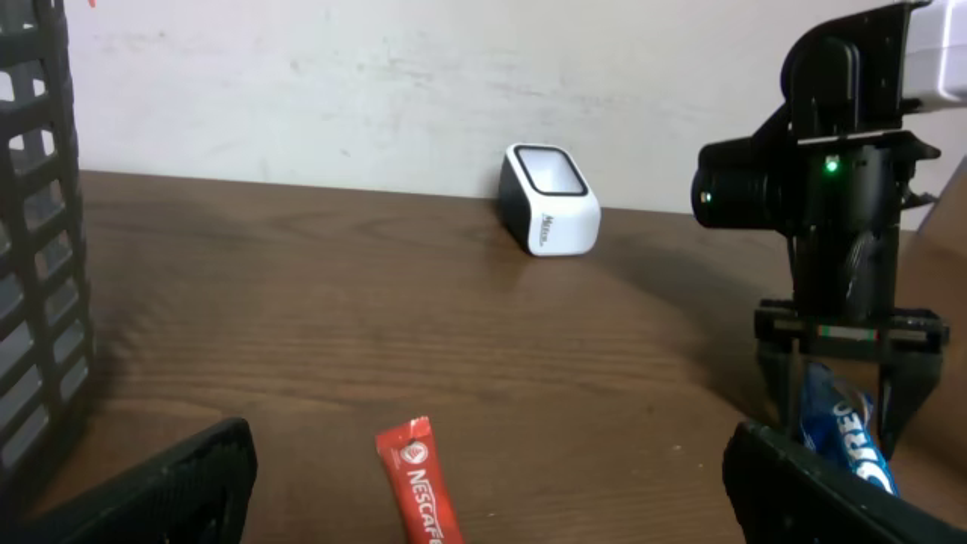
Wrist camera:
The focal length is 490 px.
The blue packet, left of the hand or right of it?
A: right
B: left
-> A
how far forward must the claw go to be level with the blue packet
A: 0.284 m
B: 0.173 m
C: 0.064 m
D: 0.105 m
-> B
